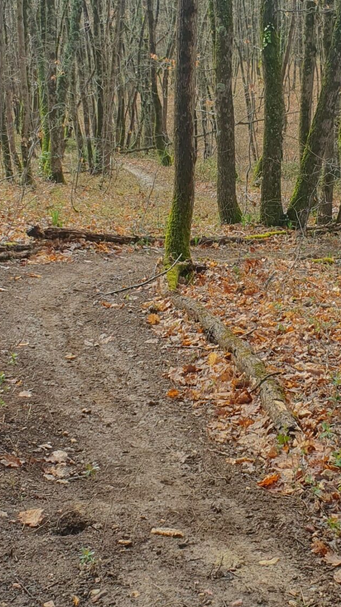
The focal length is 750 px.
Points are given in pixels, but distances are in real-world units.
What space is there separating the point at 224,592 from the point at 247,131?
39190 mm

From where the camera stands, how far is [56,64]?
20.0 metres

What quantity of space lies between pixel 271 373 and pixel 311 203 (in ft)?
20.8

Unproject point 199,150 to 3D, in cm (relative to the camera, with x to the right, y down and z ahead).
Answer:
(139, -732, 3491)

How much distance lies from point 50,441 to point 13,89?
21544 mm

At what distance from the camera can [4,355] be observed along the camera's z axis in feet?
25.3

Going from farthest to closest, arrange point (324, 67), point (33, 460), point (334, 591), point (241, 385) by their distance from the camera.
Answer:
point (324, 67) > point (241, 385) > point (33, 460) > point (334, 591)

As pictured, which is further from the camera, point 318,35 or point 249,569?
point 318,35

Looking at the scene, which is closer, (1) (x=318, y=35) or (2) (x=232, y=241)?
(2) (x=232, y=241)

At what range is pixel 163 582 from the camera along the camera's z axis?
14.3ft

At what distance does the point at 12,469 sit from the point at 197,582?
1.77m

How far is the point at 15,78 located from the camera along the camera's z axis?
24.6m

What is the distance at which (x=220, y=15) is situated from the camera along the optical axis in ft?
45.4

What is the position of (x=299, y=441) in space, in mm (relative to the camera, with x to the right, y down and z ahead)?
(971, 1025, 5685)

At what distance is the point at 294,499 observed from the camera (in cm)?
518

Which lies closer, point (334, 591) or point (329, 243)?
point (334, 591)

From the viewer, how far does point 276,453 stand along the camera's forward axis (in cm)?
577

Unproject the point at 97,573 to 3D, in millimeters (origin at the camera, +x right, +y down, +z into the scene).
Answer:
(-413, 1527, 4422)

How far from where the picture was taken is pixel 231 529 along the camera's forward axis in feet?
16.1

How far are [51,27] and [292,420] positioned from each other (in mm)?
16795

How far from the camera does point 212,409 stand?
6788 millimetres

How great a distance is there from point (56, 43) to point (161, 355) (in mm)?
15323

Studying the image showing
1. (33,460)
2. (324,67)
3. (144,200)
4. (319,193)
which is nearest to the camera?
(33,460)
